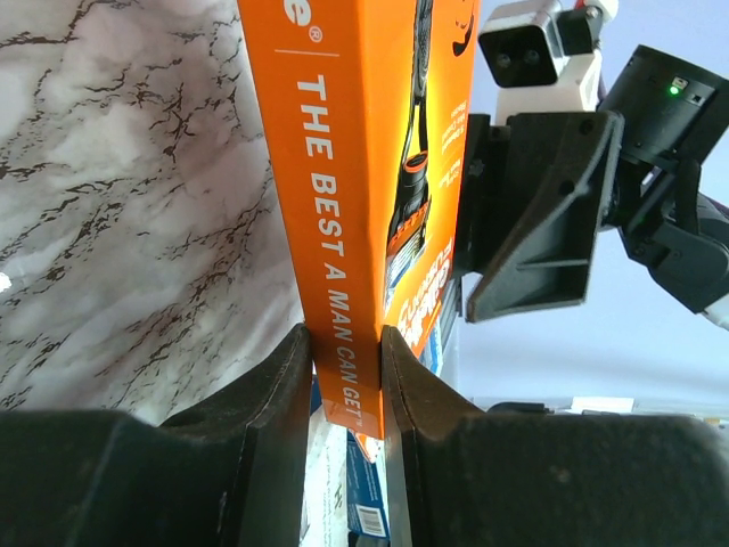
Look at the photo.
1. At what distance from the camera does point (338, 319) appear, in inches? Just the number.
5.1
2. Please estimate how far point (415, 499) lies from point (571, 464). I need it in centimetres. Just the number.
2.9
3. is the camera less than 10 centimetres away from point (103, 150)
No
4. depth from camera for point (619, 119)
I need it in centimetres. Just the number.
21.6
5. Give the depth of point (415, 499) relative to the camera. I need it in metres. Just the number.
0.056
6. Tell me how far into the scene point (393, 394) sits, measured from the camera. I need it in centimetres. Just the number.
8.9
